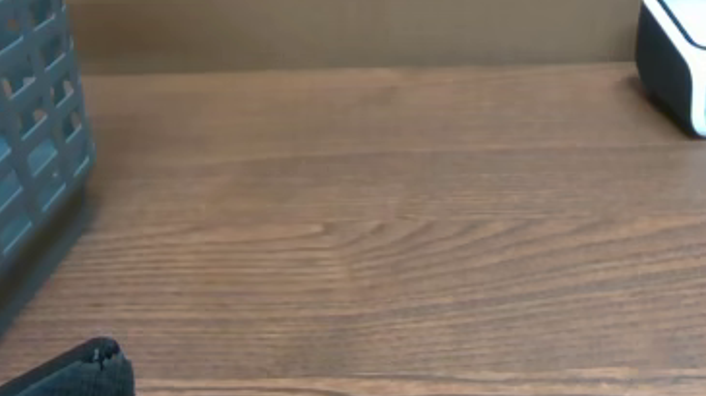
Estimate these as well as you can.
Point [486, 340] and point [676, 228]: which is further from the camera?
point [676, 228]
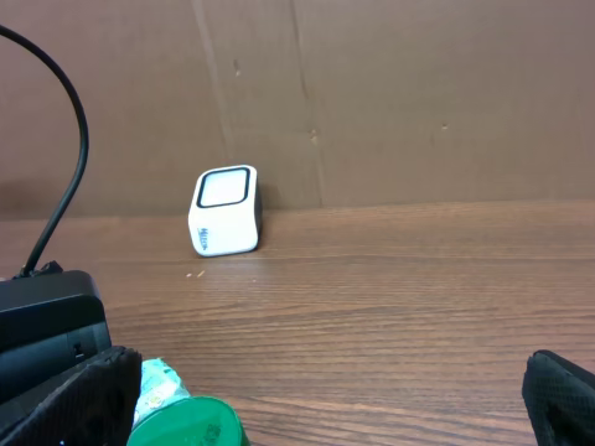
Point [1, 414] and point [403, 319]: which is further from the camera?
point [403, 319]
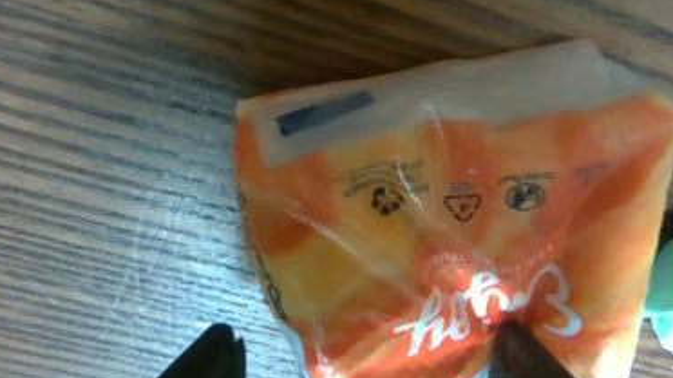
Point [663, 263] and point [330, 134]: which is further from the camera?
point [663, 263]
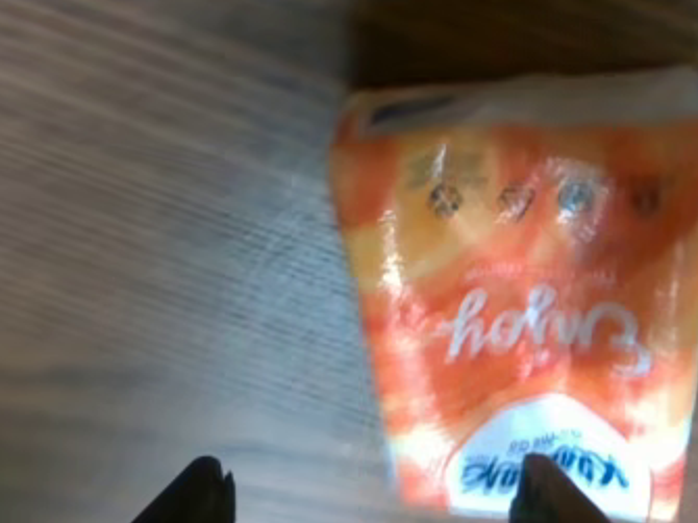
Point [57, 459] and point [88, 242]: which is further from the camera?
point [57, 459]
